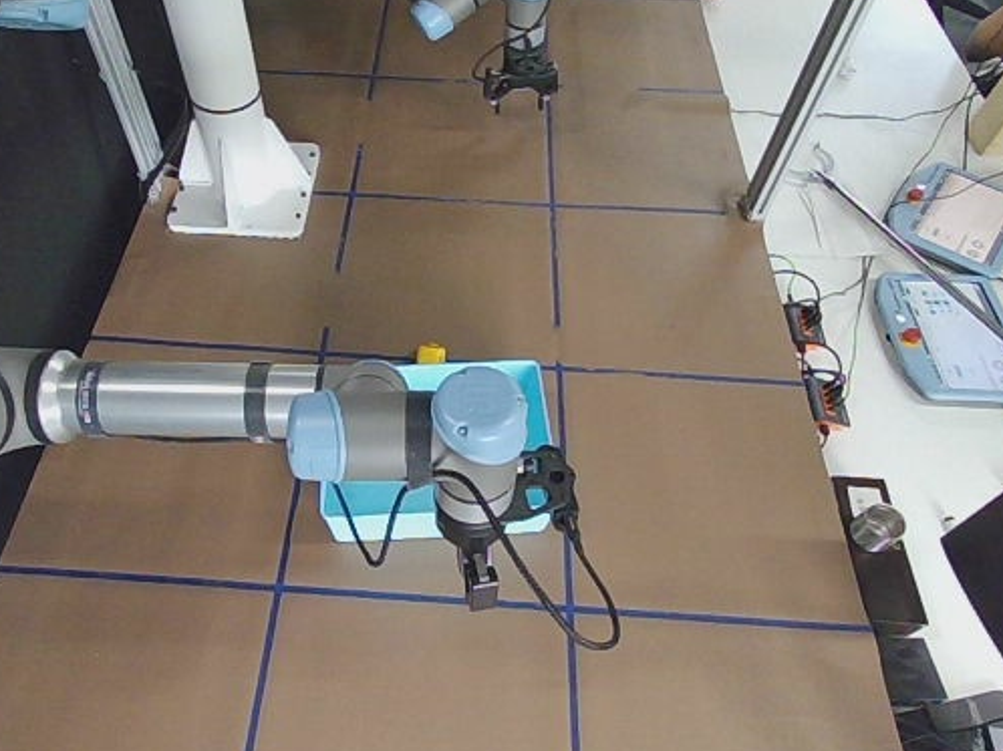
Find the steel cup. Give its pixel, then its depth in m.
(877, 528), 1.083 m
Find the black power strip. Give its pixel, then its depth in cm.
(824, 387), 129.3 cm
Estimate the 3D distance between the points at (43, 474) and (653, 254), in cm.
110.8
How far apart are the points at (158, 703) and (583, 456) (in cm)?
68.2
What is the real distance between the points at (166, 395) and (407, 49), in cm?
135.3
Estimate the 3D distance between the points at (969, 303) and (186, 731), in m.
1.509
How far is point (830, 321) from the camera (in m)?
1.424
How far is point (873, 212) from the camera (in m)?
1.588
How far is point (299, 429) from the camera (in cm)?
59.4
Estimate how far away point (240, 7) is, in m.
1.168
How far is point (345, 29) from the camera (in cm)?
182.8
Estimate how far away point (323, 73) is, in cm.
171.4
